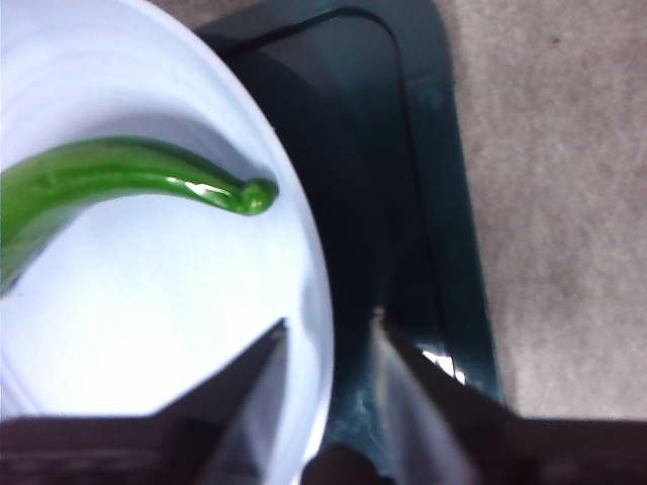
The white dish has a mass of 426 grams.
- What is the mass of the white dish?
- 426 grams
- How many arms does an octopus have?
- An octopus has eight arms.
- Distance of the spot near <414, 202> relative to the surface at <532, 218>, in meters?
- 0.032 m.
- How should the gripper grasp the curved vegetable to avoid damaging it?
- Gently, around its middle
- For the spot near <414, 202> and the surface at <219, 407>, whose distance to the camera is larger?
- The spot near <414, 202>.
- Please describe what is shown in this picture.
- A shiny green pepper lies in a white dish that overlaps a dark green rectangular item on a mottled greyish-brown surface, with blurry gripper fingers in the foreground.
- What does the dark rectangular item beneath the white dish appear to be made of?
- Smooth, glossy plastic
